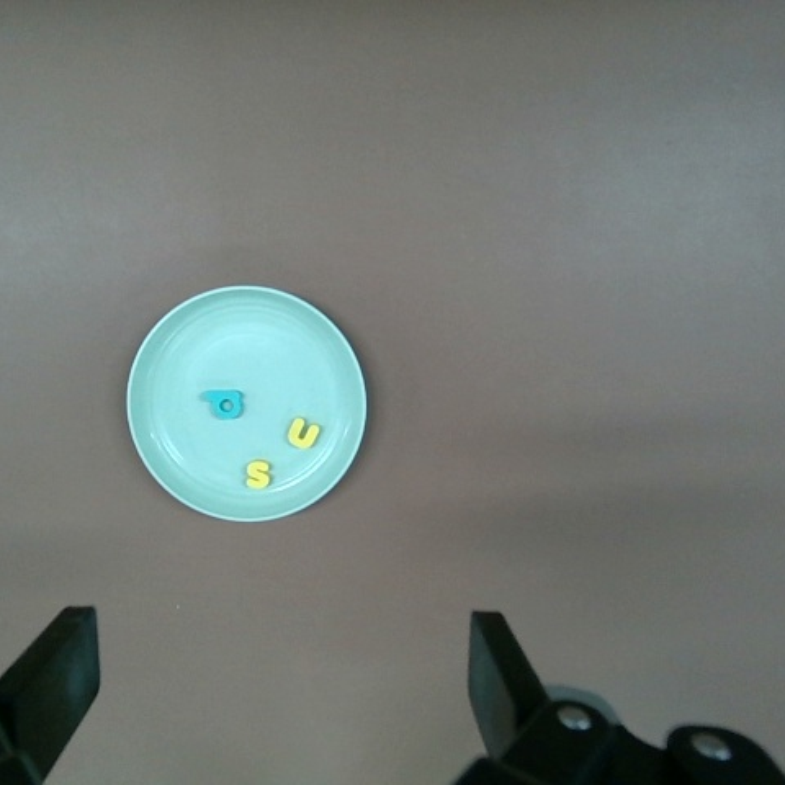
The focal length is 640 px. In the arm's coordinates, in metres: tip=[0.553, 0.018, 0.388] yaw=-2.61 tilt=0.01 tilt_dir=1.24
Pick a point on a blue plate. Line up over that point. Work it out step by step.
Blue plate: pixel (249, 350)
Where the gripper would land: (316, 410)
Offset right in the image ≈ -0.056 m
Offset up in the image ≈ 0.053 m
Image right, in the arm's axes = (cos(yaw), sin(yaw)) = (cos(-2.61), sin(-2.61)) = (-0.862, -0.507)
Image up, in the arm's axes = (-sin(yaw), cos(yaw)) = (0.507, -0.862)
Move = offset right × image right + offset up × image up = -0.056 × (-0.862, -0.507) + 0.053 × (0.507, -0.862) = (0.075, -0.017) m
Target = tip + move = (0.553, 0.018) + (0.075, -0.017) = (0.628, 0.001) m
Distance to move = √(0.075² + (-0.017)²) = 0.077 m
Lined up before moving (within 0.02 m)? 0.077 ≥ 0.02, so no
